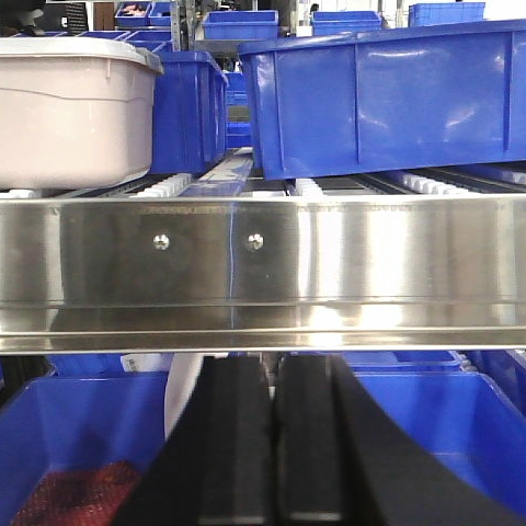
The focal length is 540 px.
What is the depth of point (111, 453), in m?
0.886
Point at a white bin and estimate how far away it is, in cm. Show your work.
Position in the image: (26, 115)
Edge pixels: (38, 38), (38, 189)
Size in pixels = 189 - 38 = 151 px
Physical size ≈ 15.6 cm
Depth = focal length · physical size / size in pixels = 540 · 15.6 / 151 = 55.8 cm
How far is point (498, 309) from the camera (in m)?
0.346
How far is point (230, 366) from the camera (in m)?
0.107
